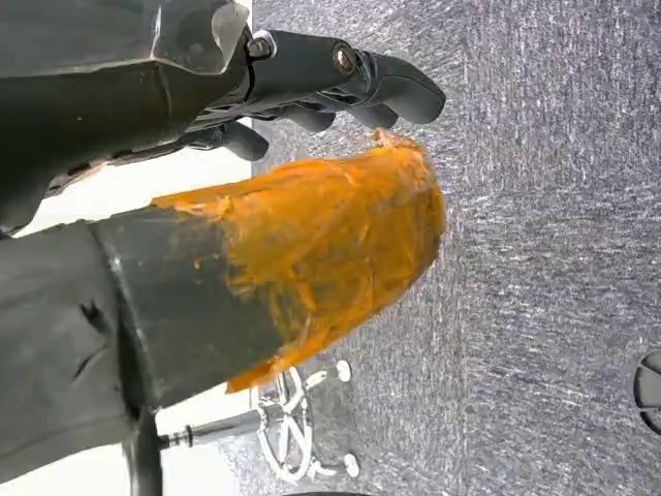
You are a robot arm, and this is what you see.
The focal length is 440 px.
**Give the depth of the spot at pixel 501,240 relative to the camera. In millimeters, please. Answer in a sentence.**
The spot at pixel 501,240 sits 580 millimeters from the camera.

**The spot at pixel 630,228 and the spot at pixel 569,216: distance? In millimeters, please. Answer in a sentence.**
The distance of the spot at pixel 630,228 from the spot at pixel 569,216 is about 64 millimeters.

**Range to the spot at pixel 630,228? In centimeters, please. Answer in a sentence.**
From the lens, the spot at pixel 630,228 is about 45.9 centimeters away.

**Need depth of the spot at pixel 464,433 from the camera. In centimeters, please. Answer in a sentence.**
The range from the camera to the spot at pixel 464,433 is 64.8 centimeters.

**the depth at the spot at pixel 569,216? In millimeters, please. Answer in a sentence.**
Measured from the camera, the spot at pixel 569,216 is 508 millimeters away.

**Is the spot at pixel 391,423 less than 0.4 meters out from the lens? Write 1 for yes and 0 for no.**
0

